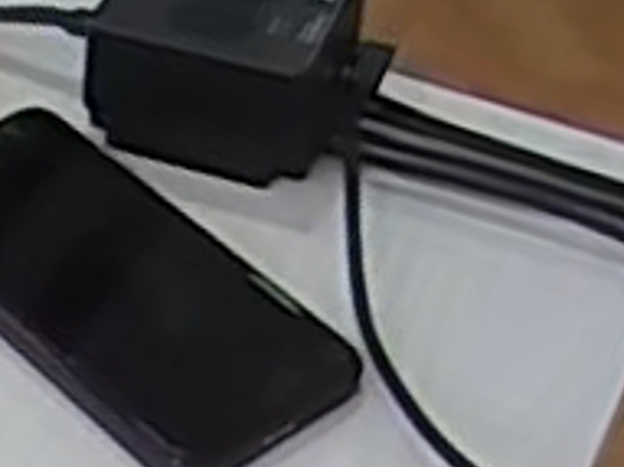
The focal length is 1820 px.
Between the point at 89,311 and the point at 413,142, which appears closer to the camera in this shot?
the point at 89,311

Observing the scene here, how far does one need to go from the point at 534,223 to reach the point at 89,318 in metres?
0.15

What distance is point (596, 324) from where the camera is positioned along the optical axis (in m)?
0.58

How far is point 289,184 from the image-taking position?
24.16 inches

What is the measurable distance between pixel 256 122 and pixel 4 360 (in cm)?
13.7

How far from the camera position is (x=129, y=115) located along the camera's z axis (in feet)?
2.02

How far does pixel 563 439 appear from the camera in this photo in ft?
1.78

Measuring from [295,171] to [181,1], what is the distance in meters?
0.07

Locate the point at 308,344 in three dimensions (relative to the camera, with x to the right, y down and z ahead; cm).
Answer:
(-0.1, 3.4, 55.5)

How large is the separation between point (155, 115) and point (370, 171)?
2.97 inches

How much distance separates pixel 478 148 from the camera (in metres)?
0.64

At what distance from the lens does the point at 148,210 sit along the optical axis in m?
0.59

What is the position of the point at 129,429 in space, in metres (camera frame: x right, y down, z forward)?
(-0.052, 0.056, 0.515)

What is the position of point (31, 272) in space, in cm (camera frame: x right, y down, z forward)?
(-8.8, 1.2, 56.6)

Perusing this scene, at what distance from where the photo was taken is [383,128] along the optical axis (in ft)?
2.09

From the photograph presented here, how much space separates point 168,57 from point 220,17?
0.02 m

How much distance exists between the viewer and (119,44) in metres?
0.60

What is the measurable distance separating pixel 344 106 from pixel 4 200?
0.13m

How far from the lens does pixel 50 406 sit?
0.52 metres
